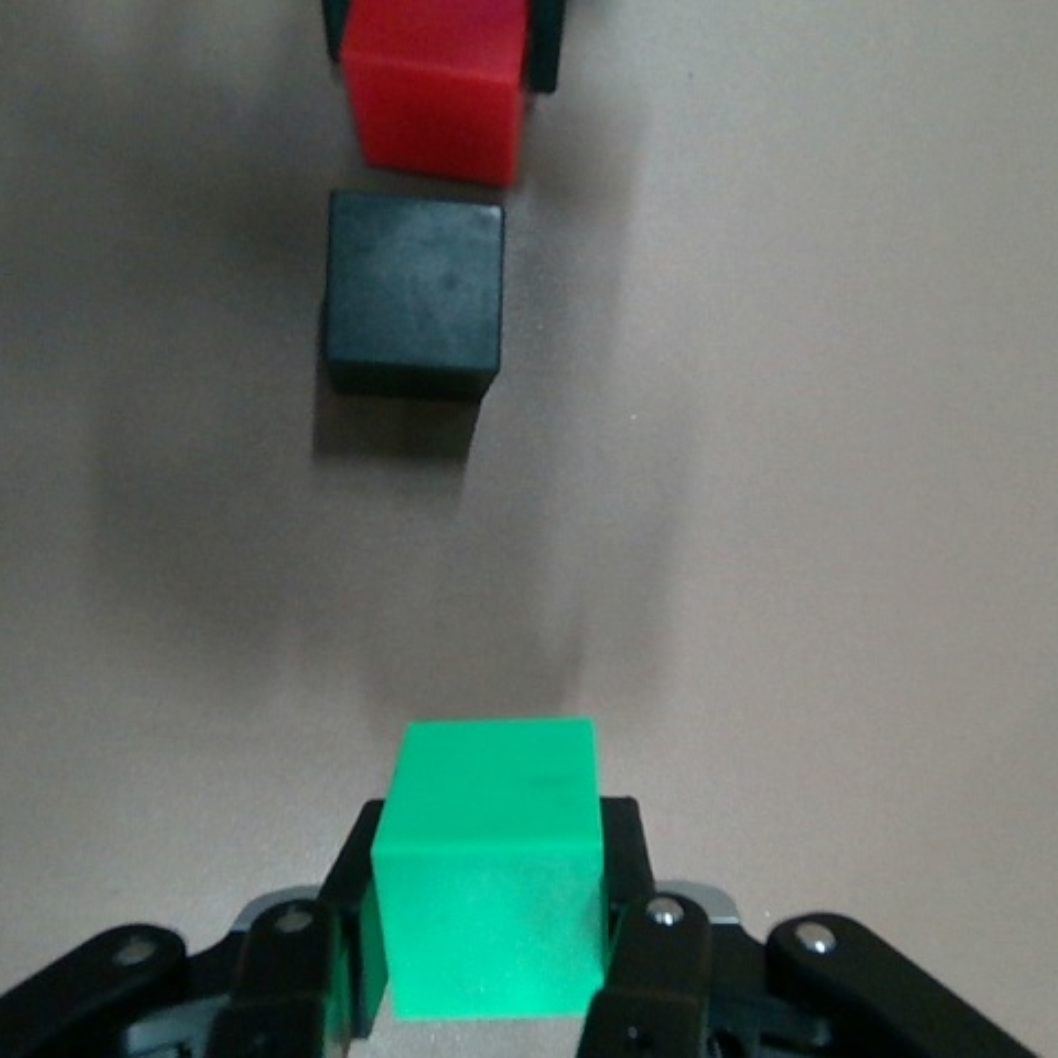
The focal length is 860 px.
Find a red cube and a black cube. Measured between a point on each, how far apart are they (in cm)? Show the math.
Red cube: pixel (430, 65), depth ≈ 16.0 cm
Black cube: pixel (411, 318), depth ≈ 16.4 cm
Gap in the image plane ≈ 4.7 cm
Depth gap = 16.4 - 16.0 = 0.4 cm
Total distance = sqrt(gap in the image plane^2 + depth gap^2) = sqrt(4.7^2 + 0.4^2) = 4.7 cm
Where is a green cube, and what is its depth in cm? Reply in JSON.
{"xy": [490, 843], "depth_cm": 12.4}
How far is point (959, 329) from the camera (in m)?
0.228
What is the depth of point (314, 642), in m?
0.194
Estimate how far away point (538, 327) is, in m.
0.206
